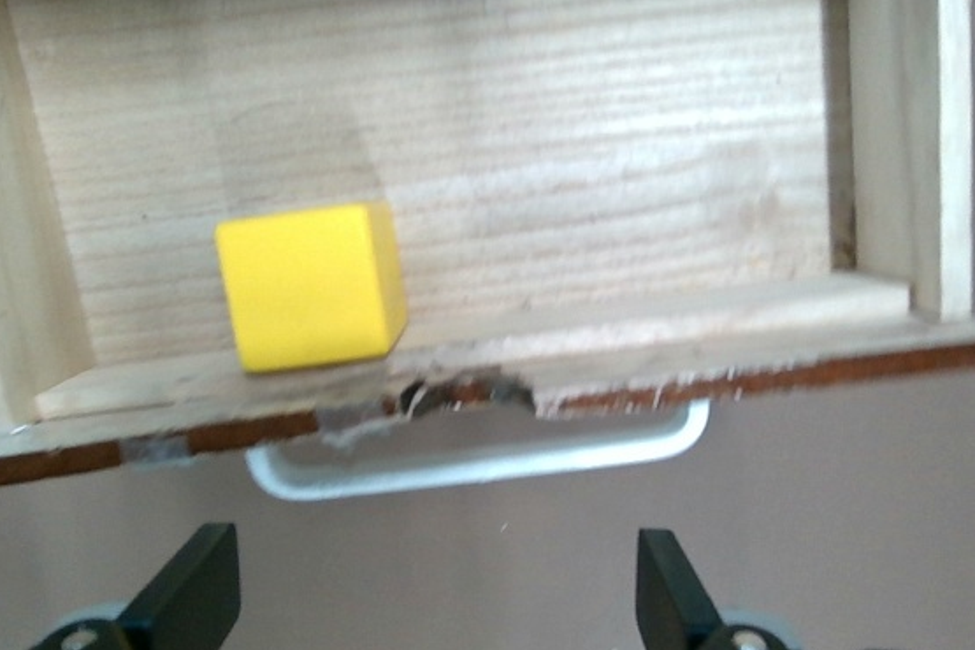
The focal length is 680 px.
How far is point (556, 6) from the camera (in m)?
0.244
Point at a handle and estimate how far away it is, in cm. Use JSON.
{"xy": [485, 455], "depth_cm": 26.6}
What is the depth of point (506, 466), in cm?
26.4
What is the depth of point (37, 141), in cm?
25.0
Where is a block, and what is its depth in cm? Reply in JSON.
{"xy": [311, 290], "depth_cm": 21.4}
